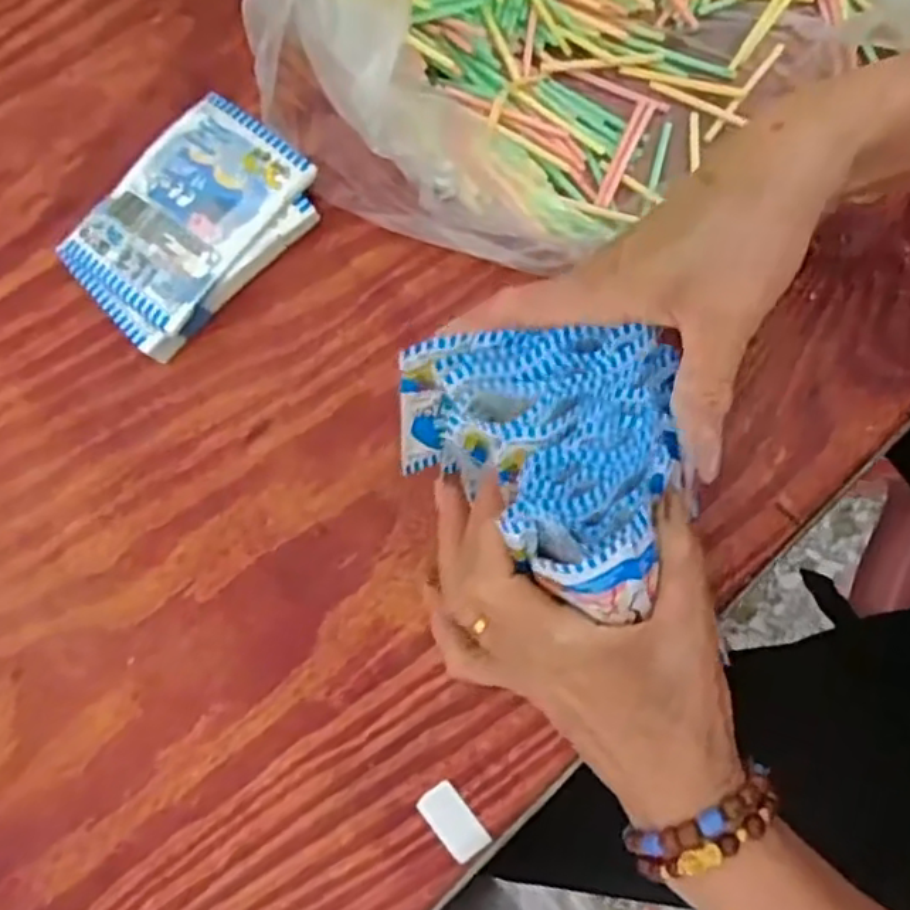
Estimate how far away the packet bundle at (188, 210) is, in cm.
40.3
